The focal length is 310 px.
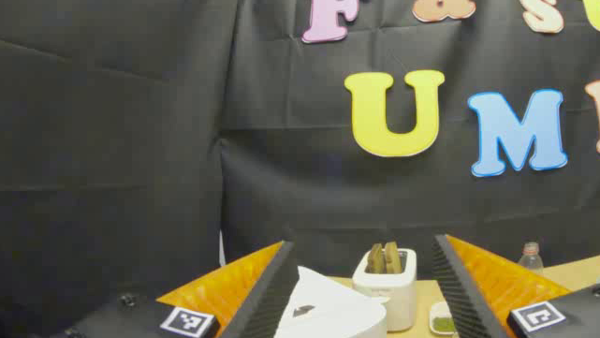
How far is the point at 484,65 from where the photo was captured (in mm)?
844

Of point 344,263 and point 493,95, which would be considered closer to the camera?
point 493,95

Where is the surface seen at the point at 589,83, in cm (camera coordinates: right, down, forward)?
(103.6, -29.2, 65.7)

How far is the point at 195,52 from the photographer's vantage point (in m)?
1.107

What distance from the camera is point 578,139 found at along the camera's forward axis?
0.700m

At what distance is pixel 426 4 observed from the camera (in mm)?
910

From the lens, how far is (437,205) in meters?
0.931

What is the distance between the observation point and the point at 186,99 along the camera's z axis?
110.1 cm

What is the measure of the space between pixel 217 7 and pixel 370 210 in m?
1.188

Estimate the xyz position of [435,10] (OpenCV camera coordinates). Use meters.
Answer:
(0.503, -0.674, 0.896)

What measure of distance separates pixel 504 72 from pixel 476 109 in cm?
19.3

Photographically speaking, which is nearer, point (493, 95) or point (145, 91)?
point (493, 95)

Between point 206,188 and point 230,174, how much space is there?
13.0cm

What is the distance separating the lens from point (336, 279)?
971mm

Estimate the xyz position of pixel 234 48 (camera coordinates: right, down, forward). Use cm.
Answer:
(-32.3, -60.7, 124.9)

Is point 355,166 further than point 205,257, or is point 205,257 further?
point 205,257

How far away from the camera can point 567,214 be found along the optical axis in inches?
28.43

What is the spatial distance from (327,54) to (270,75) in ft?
0.830

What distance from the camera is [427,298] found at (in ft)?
2.274

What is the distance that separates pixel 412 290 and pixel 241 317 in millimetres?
576

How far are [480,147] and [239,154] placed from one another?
2.941 ft
